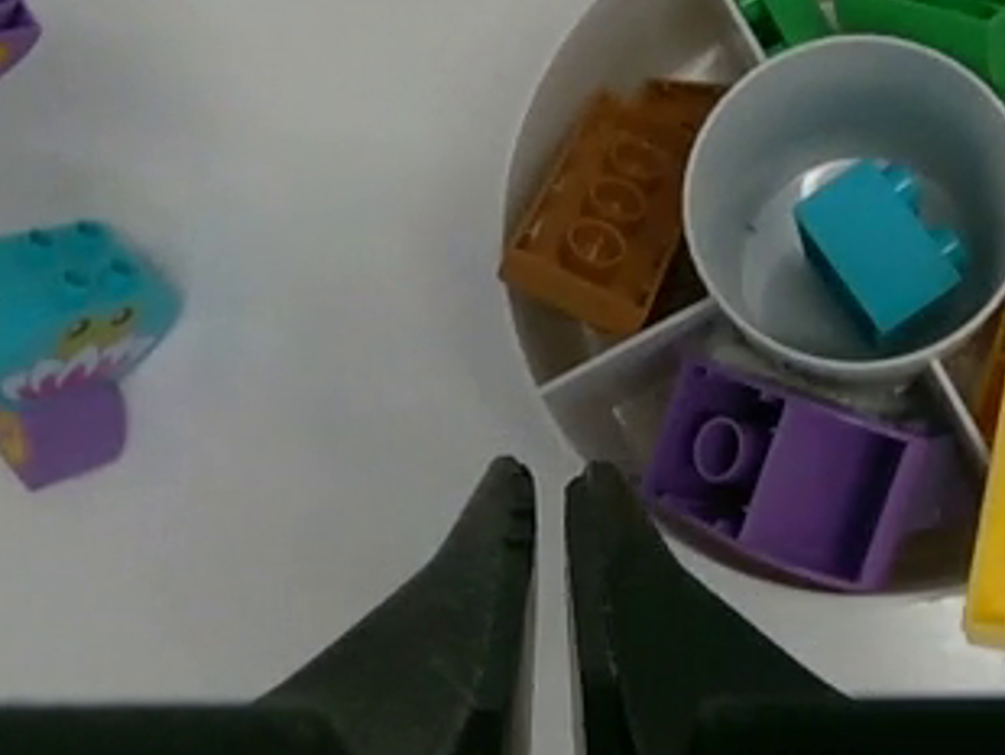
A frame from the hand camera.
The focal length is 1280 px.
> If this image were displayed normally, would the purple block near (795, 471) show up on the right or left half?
Right.
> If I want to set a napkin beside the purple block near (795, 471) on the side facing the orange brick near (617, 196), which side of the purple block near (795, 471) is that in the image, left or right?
Left.
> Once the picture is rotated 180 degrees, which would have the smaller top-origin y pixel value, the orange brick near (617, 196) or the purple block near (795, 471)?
The purple block.
